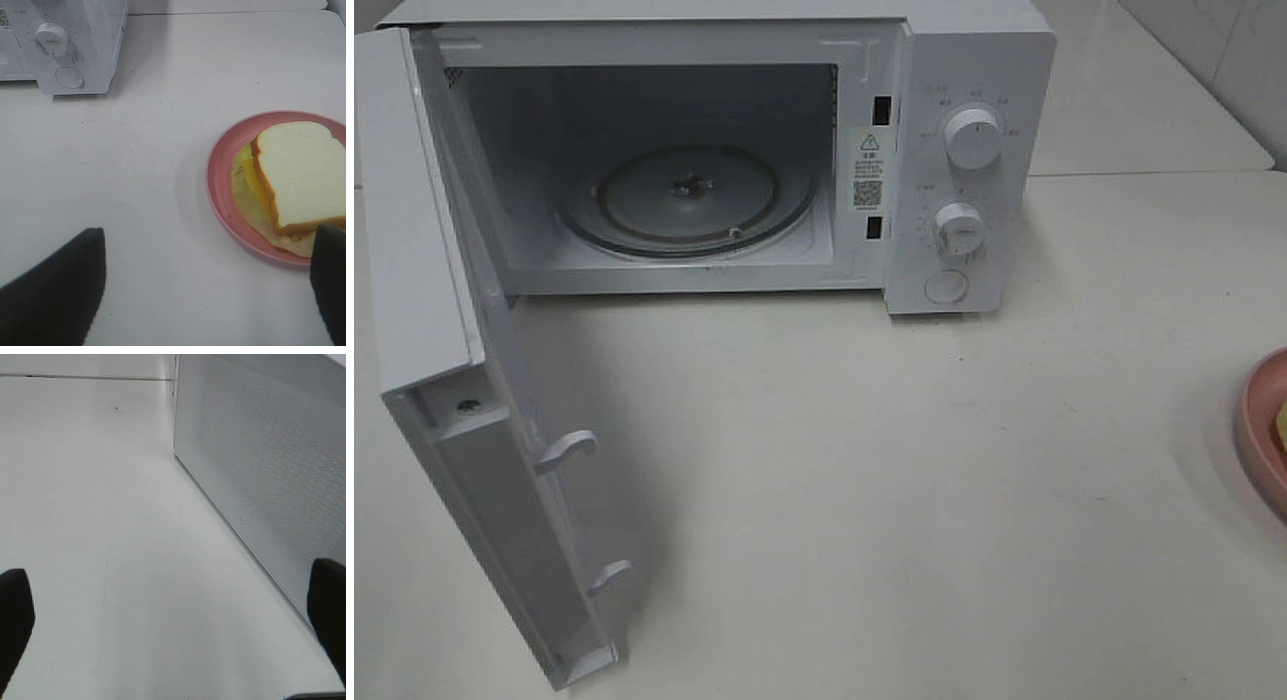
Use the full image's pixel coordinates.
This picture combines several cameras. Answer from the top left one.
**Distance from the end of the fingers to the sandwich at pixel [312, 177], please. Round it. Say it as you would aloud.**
Twenty-seven centimetres

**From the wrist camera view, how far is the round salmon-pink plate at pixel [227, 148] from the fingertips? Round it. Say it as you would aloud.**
Thirty-two centimetres

